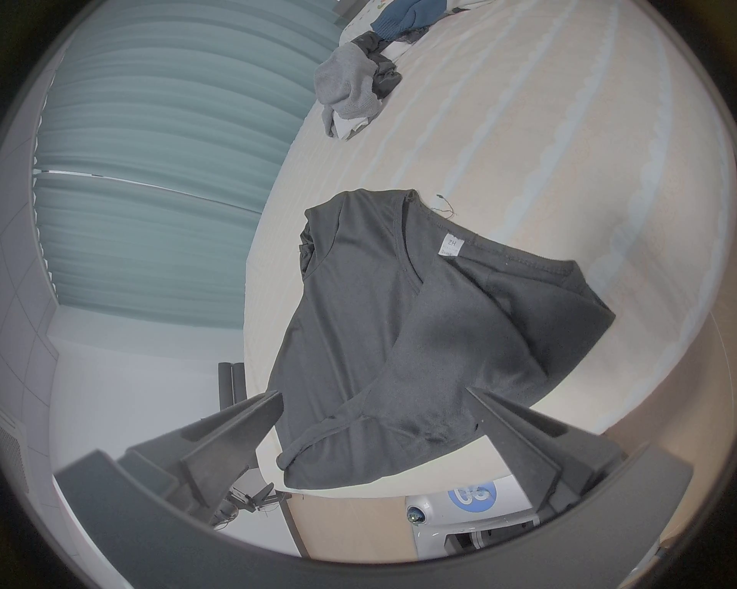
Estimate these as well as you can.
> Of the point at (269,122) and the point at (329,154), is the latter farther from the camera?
No
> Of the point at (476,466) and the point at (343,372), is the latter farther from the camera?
Yes
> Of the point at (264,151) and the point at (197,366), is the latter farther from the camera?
Yes
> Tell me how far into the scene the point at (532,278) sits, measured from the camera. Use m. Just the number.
0.113
